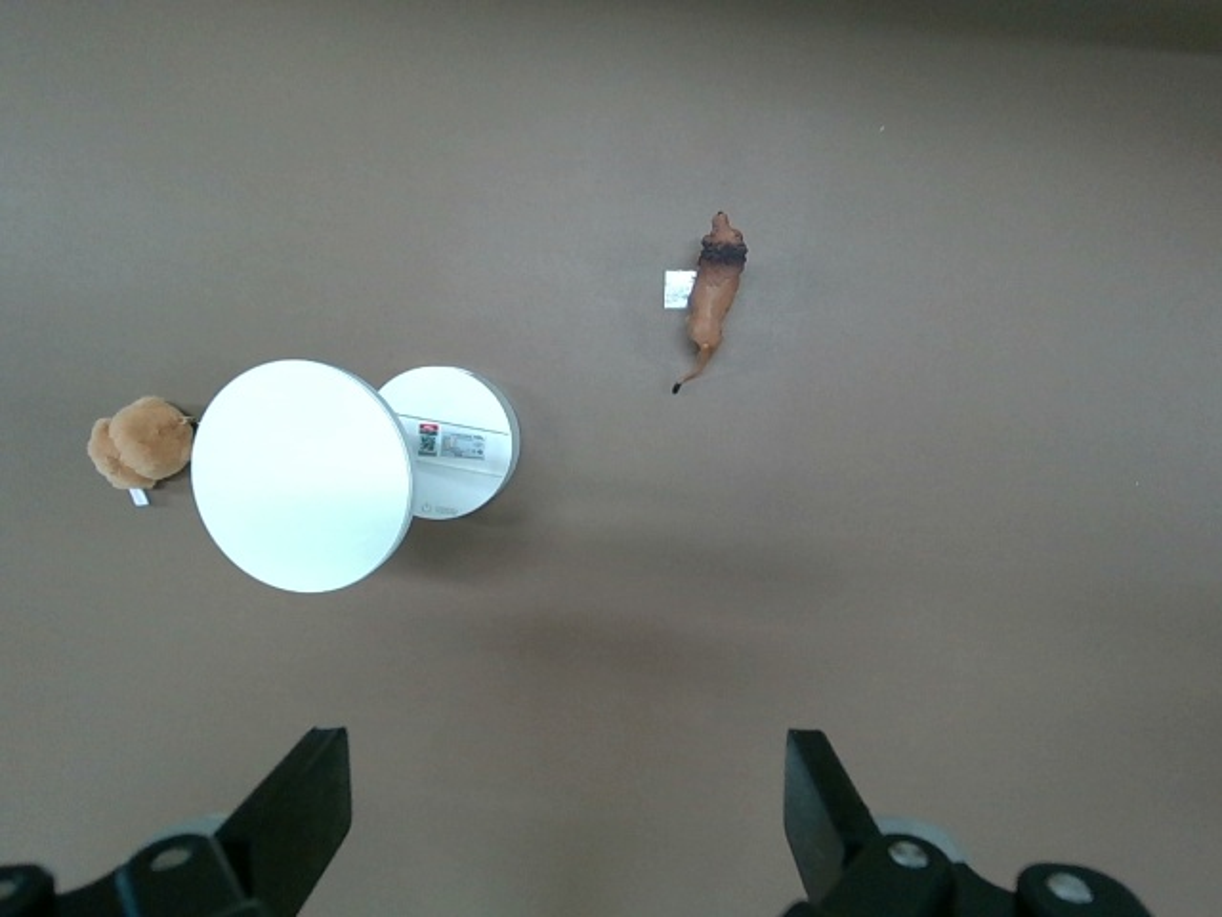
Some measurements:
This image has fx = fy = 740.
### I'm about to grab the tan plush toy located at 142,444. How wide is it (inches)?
approx. 3.1 inches

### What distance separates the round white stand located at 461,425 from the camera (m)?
approx. 0.569 meters

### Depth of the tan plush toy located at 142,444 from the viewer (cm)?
approx. 56.4 centimeters

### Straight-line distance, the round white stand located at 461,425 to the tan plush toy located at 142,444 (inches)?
approx. 9.7 inches

